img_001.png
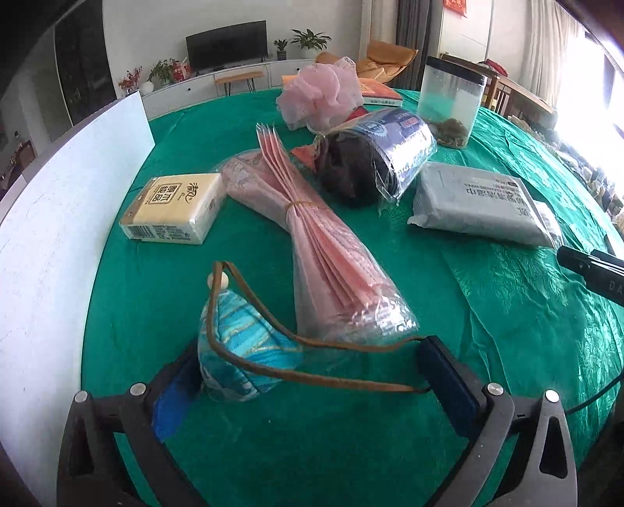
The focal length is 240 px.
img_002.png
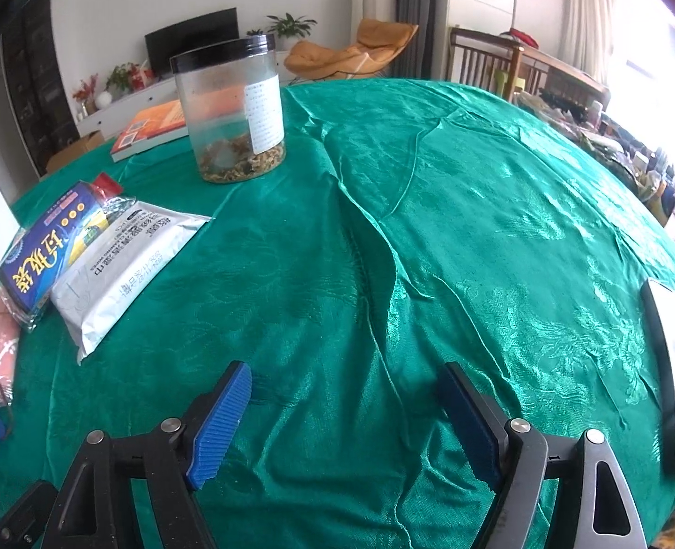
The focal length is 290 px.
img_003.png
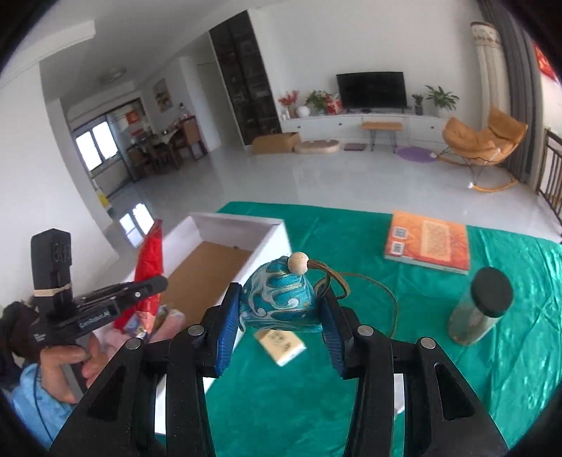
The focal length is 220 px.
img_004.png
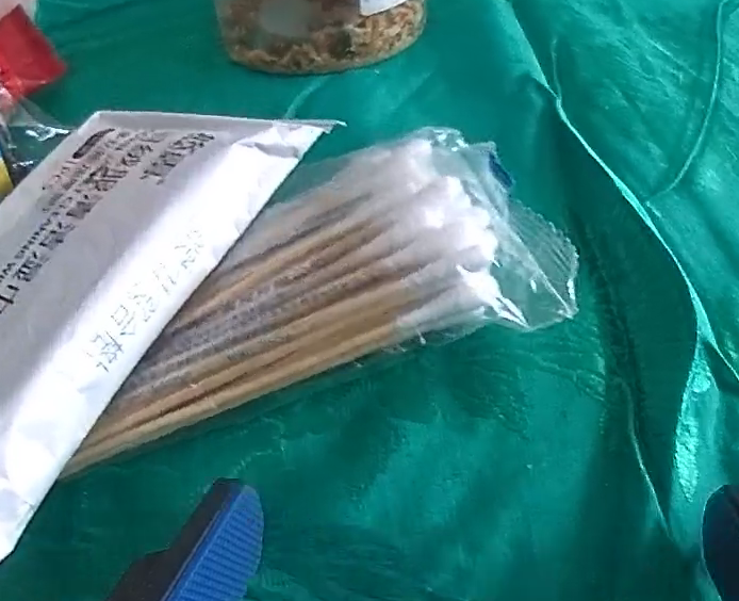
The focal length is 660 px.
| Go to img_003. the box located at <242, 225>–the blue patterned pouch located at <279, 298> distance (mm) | 413 |
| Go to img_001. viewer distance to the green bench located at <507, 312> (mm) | 117 |
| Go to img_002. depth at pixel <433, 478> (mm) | 83 |
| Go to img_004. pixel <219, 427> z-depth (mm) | 134 |
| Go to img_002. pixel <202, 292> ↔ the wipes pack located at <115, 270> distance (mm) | 61 |
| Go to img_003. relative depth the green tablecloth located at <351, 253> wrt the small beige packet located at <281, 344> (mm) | 150 |
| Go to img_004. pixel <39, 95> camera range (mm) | 233 |
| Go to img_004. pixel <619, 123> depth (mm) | 188 |
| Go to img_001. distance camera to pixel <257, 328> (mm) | 86 |
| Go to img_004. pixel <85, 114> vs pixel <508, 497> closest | pixel <508, 497> |
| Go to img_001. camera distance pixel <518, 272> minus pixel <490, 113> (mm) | -327 |
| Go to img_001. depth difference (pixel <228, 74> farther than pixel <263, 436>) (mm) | 1667 |
